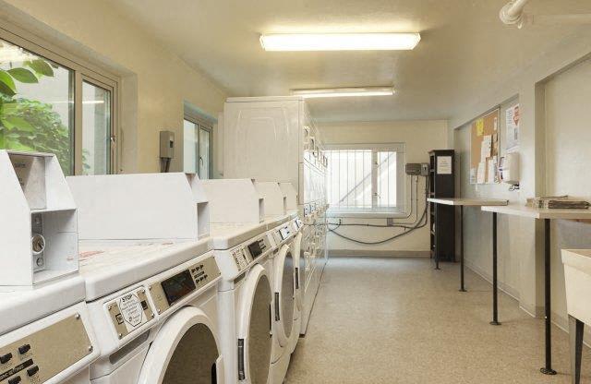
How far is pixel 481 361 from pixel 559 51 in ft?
7.81

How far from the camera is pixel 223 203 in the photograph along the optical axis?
205 centimetres

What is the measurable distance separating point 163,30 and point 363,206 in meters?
5.01

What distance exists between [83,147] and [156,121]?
2.27 ft

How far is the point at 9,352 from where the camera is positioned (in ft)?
1.71

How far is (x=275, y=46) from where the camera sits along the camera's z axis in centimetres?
310

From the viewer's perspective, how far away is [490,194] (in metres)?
5.07

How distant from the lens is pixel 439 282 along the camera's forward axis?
5.13 meters

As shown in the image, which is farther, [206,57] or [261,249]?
[206,57]

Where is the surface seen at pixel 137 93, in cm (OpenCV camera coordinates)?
(-112, -69, 292)

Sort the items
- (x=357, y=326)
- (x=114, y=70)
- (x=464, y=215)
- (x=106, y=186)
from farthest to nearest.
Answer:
1. (x=464, y=215)
2. (x=357, y=326)
3. (x=114, y=70)
4. (x=106, y=186)

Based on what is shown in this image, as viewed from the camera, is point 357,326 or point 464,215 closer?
point 357,326

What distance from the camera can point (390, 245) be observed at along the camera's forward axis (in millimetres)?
7066

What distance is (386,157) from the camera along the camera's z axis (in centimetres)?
718

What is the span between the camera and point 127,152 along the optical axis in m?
2.94

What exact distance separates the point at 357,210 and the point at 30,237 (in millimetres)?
6777

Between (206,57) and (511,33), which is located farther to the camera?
(206,57)

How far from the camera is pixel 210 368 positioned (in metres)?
1.18

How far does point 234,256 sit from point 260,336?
505mm

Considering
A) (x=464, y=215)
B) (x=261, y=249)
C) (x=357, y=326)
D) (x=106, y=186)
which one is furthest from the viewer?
(x=464, y=215)

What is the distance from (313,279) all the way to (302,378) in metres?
1.60

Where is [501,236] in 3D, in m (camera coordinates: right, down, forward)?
(2.40, 0.52, 4.80)

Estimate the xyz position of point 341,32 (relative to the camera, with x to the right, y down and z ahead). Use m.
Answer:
(0.32, -1.12, 2.91)
